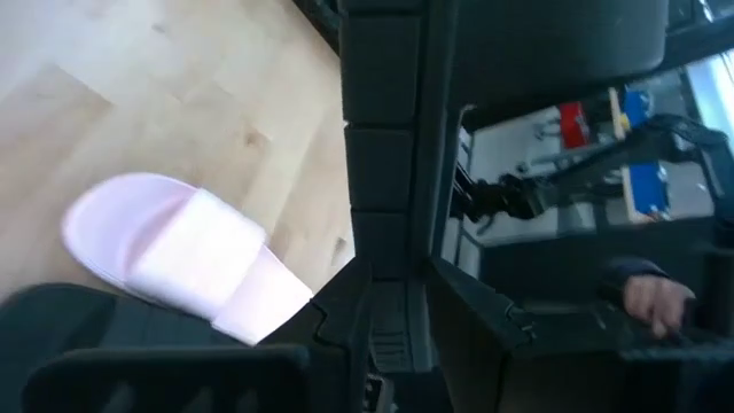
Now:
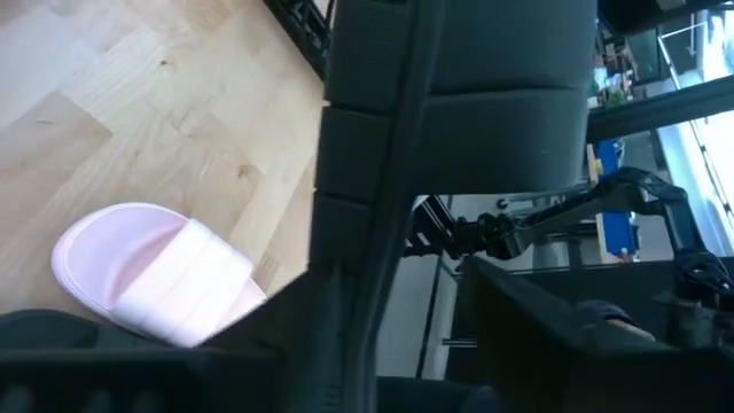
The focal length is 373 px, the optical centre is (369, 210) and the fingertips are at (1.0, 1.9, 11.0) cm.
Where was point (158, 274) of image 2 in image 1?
[170, 244]
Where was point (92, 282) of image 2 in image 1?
[105, 255]
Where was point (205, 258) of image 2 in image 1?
[217, 227]
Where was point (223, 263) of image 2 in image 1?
[235, 232]
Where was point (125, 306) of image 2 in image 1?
[140, 278]
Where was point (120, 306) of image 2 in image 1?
[136, 278]
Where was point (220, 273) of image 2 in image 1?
[233, 242]
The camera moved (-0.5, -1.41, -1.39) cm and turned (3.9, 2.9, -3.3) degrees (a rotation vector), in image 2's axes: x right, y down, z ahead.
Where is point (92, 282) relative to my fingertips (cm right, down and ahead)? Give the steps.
Same point in image 1: (105, 255)
Lens distortion: small
Without the rotation = (105, 255) rotated by (-3.9, -2.9, 3.3) degrees = (70, 267)
Shift in x = 70 - 92 = -22 px
Pixels from centre = 70 - 369 = -299 px
Depth = (focal length * move right - pixels from centre * move ahead) / shift = (373 * (-0.5) - (-299) * (-1.39)) / (-22) = (-186.5 - 415.61) / (-22) = -602.11 / (-22) = 27.4 cm
Right of the camera ≈ -20.7 cm
Down from the camera ≈ 5.4 cm
From the fingertips = (right, down, depth) - fingertips = (-20.7, 5.4, 27.4) - (1.0, 1.9, 11.0) = (-21.7, 3.5, 16.4) cm
Between the fingers? no
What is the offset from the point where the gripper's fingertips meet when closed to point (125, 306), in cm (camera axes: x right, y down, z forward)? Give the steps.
Same point in image 1: (140, 278)
Lens distortion: small
Without the rotation = (140, 278) rotated by (-3.9, -2.9, 3.3) degrees = (105, 293)
Shift in x = 105 - 125 = -20 px
Pixels from centre = 105 - 369 = -264 px
Depth = (focal length * move right - pixels from centre * move ahead) / shift = (373 * (-0.5) - (-264) * (-1.39)) / (-20) = (-186.5 - 366.96) / (-20) = -553.46 / (-20) = 27.7 cm
Right of the camera ≈ -18.4 cm
Down from the camera ≈ 7.3 cm
From the fingertips = (right, down, depth) - fingertips = (-18.4, 7.3, 27.7) - (1.0, 1.9, 11.0) = (-19.4, 5.4, 16.7) cm
Between the fingers? no
